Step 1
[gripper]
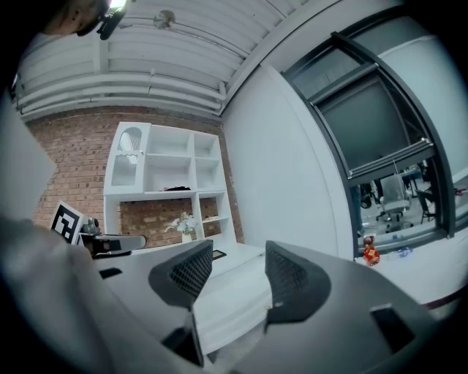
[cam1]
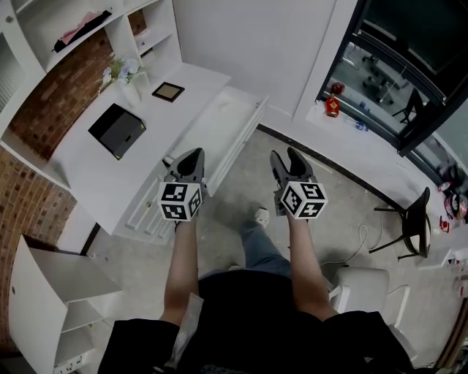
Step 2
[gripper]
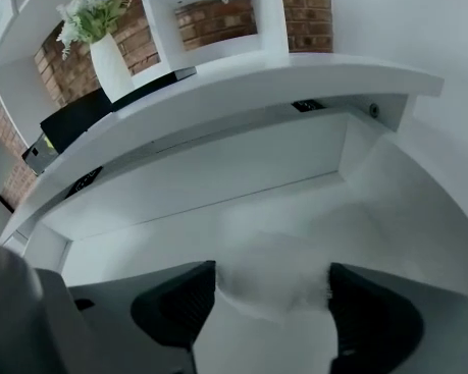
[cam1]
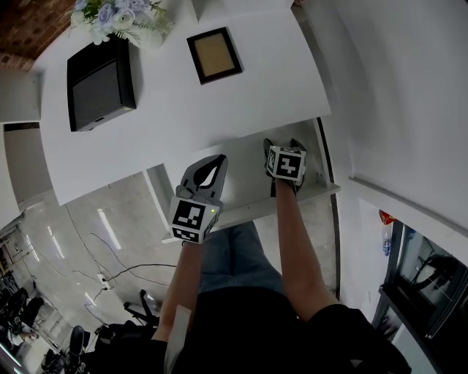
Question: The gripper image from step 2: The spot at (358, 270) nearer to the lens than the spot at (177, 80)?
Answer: yes

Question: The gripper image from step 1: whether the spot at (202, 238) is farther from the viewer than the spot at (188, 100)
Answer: no

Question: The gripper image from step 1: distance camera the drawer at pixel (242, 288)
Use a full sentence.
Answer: From the lens, the drawer at pixel (242, 288) is about 36.3 cm away.

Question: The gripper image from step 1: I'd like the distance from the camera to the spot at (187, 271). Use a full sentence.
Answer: Along the camera's viewing axis, the spot at (187, 271) is 6.7 cm out.

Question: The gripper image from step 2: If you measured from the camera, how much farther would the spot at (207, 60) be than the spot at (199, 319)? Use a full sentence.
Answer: Along the optical axis, the spot at (207, 60) is offset behind the spot at (199, 319) by 37.9 cm.

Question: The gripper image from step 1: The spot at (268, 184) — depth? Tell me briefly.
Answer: The spot at (268, 184) sits 102.0 cm from the camera.

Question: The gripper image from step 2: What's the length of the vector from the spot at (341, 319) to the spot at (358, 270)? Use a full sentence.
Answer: The straight-line distance between the spot at (341, 319) and the spot at (358, 270) is 2.9 cm.

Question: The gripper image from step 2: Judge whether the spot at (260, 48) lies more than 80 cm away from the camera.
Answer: no

